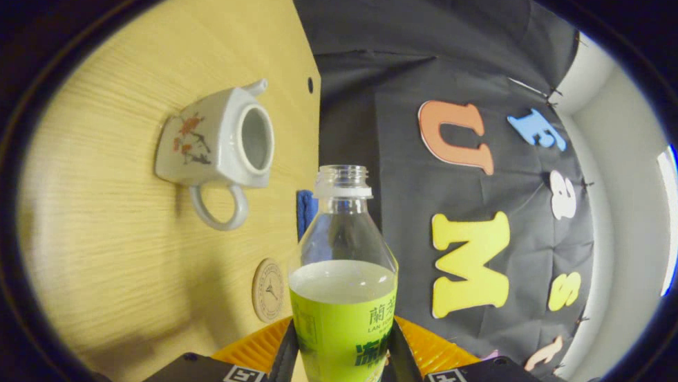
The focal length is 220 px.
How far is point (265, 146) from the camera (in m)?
0.148
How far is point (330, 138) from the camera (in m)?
0.718
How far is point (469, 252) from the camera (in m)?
0.664
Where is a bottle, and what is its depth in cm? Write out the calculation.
Location: (344, 269)
Opposite edges: (289, 286), (396, 286)
Size in the image = 396 - 289 = 107 px
Physical size ≈ 5.2 cm
Depth = focal length · physical size / size in the image = 220 · 5.2 / 107 = 10.7 cm
